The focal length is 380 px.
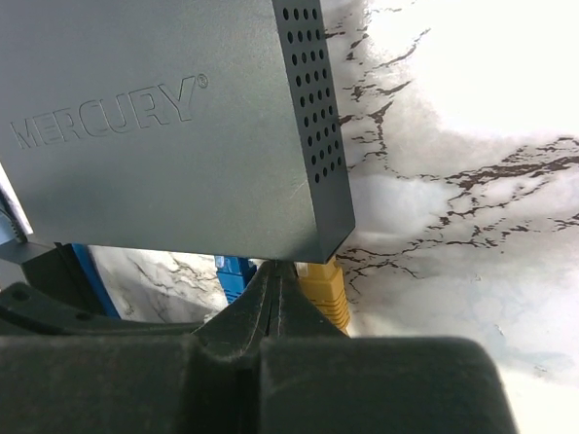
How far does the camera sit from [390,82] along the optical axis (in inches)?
3.96

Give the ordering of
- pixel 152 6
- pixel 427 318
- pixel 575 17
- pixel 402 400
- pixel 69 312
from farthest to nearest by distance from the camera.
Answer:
pixel 69 312, pixel 427 318, pixel 152 6, pixel 575 17, pixel 402 400

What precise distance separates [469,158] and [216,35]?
7.1 cm

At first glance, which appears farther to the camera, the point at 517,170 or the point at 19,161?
the point at 19,161

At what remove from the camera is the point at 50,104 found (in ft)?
0.447

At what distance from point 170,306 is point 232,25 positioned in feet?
0.557

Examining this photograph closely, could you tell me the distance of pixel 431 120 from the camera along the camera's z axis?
9.9 centimetres

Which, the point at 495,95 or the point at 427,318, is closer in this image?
the point at 495,95

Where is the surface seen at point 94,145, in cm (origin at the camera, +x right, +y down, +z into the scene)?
(-6.8, -2.5, 13.4)

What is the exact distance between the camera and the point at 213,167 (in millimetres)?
111

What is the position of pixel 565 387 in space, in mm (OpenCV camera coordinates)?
(81, 50, 109)

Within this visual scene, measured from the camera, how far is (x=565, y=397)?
111 mm

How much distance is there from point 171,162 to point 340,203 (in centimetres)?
5.3

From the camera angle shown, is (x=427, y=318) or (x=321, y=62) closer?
(x=321, y=62)

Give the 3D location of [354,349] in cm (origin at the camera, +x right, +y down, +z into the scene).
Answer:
(0.6, 1.1, 3.3)

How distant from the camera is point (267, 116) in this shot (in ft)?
0.314

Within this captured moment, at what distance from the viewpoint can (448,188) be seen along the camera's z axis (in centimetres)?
10.4

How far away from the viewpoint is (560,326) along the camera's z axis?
0.103m

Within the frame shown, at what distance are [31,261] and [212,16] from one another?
0.670 feet

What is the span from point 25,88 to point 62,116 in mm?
20

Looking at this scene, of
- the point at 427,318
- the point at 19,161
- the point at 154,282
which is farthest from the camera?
the point at 154,282

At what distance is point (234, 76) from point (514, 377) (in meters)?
0.122

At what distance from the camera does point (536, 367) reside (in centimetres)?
11.2
